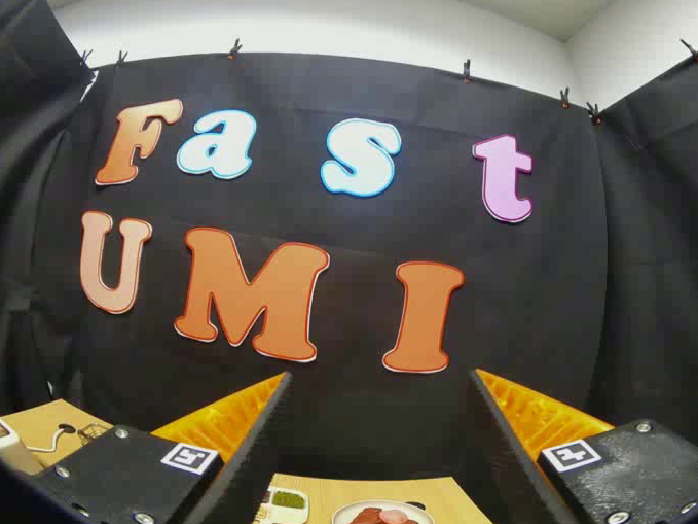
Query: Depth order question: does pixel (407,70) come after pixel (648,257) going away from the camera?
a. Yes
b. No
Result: a
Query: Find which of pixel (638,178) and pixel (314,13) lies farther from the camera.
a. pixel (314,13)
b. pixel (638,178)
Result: a
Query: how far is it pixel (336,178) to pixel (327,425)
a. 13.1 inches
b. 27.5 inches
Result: b
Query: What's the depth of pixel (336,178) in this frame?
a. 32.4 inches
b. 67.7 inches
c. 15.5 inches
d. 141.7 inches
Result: a
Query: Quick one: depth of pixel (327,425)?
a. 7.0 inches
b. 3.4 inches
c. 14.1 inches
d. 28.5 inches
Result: d
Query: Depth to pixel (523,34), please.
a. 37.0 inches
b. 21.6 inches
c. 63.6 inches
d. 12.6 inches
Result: c
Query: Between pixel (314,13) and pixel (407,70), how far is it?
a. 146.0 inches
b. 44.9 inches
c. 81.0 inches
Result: b
